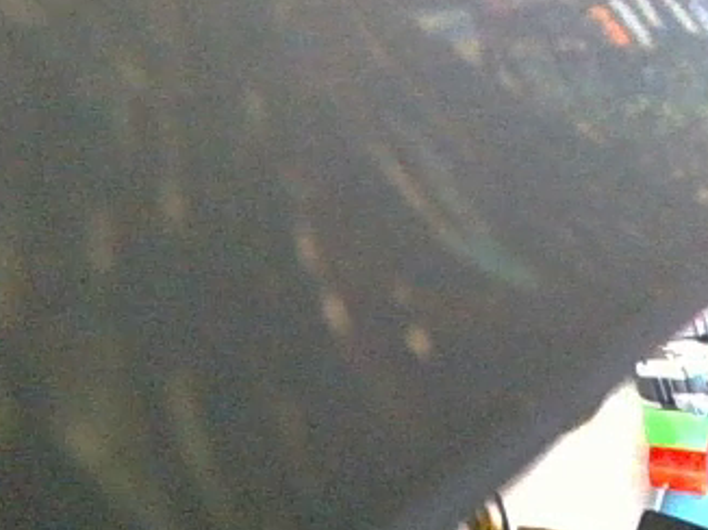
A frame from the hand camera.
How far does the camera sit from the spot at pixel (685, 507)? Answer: From the lens, the spot at pixel (685, 507) is about 46.1cm away.
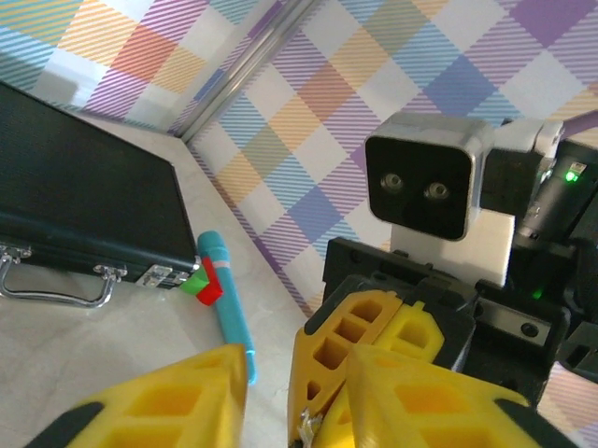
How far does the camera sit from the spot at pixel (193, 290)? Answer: From the lens, the spot at pixel (193, 290) is about 50.3cm away.
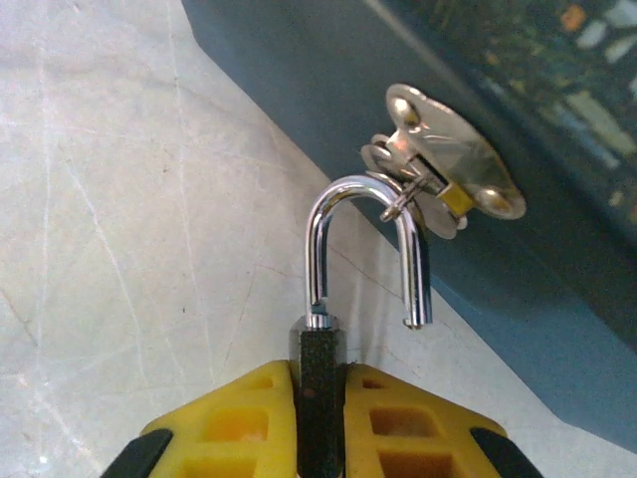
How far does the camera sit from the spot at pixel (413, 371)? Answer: From the lens, the spot at pixel (413, 371) is about 10.8cm away.
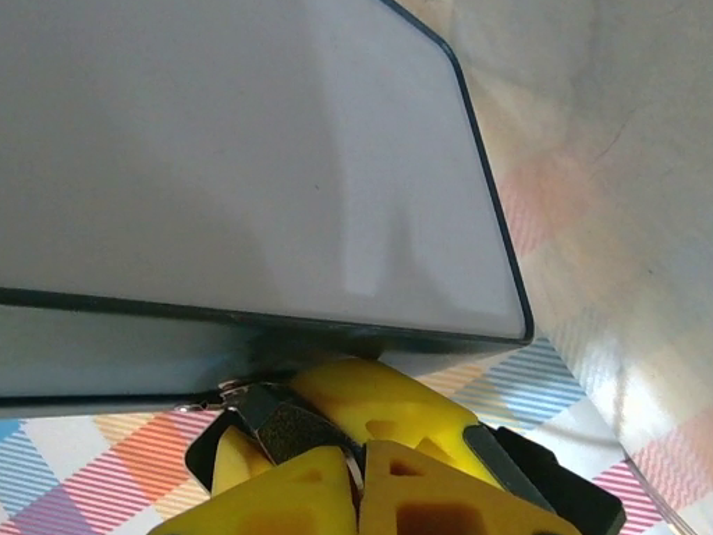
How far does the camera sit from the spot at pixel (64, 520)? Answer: From the lens, the spot at pixel (64, 520) is about 58.0cm away.
